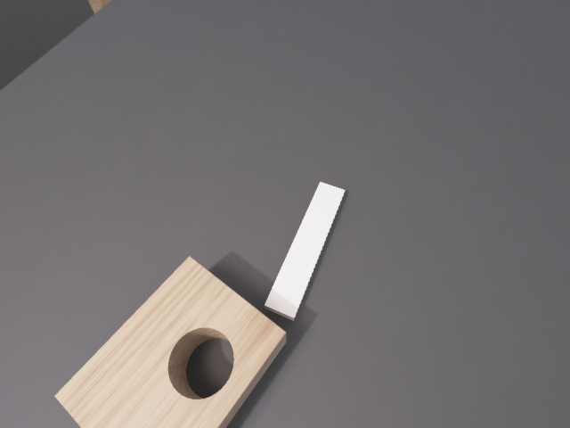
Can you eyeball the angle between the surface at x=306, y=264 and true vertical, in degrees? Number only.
90
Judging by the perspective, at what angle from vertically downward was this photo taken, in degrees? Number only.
30
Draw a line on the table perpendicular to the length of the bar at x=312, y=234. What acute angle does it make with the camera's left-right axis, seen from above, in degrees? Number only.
23
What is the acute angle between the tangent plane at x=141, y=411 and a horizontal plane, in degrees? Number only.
0
